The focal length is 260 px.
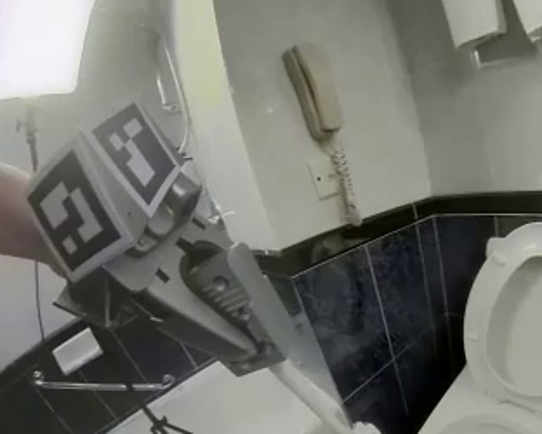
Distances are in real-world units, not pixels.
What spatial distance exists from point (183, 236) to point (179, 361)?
1178 mm

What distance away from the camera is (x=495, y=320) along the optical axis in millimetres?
398

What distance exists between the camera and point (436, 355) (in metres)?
0.77

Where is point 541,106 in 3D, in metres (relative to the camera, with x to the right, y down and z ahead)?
(0.580, -0.332, 0.427)

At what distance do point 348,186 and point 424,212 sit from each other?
360mm

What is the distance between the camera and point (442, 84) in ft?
2.21

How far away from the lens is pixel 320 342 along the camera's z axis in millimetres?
593

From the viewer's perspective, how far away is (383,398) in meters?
0.65

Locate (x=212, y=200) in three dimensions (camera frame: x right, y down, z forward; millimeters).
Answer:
(-197, -58, 981)

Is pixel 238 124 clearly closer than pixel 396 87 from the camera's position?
Yes

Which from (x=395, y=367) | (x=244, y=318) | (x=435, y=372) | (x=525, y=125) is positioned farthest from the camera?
(x=435, y=372)

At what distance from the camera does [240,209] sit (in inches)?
28.44

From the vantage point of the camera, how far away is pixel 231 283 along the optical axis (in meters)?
0.20

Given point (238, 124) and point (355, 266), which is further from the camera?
point (355, 266)

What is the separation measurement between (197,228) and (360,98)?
623 mm

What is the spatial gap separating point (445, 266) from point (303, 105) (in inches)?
27.37

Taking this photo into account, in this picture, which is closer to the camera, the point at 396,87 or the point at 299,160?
the point at 299,160

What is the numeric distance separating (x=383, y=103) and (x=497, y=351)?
73.9cm

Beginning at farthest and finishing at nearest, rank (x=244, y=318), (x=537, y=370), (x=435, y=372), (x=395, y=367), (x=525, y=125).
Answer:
1. (x=435, y=372)
2. (x=395, y=367)
3. (x=525, y=125)
4. (x=537, y=370)
5. (x=244, y=318)

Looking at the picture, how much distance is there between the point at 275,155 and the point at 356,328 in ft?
1.56

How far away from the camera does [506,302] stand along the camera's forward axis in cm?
39.0

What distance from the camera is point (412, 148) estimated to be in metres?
0.76

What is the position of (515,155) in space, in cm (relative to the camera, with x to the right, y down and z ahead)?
(58.7, -21.5, 50.8)
